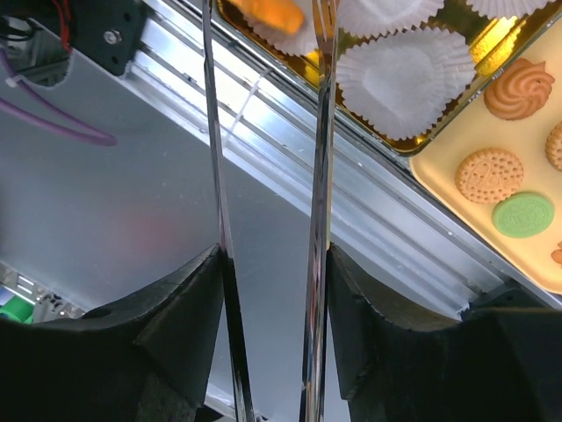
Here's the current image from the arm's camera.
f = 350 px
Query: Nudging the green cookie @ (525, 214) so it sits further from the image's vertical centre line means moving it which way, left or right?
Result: right
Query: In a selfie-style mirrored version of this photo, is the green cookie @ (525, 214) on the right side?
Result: no
